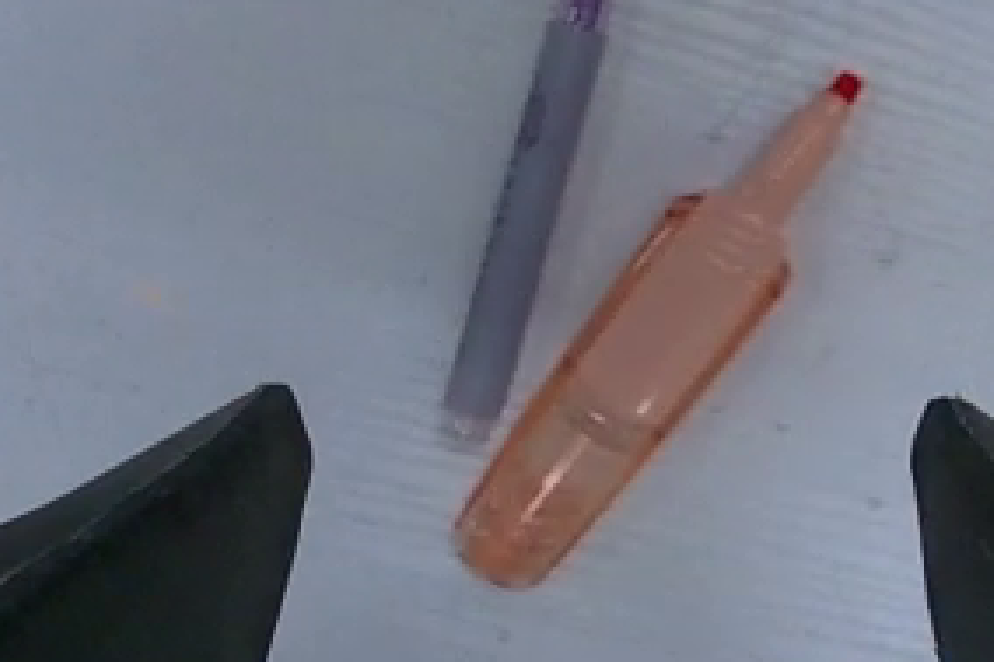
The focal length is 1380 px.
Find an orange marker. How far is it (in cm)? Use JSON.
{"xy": [638, 376], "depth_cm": 25.5}
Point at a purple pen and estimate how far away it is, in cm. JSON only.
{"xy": [533, 169], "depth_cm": 25.6}
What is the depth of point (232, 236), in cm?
26.4
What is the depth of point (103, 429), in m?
0.269
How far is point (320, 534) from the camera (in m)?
0.271
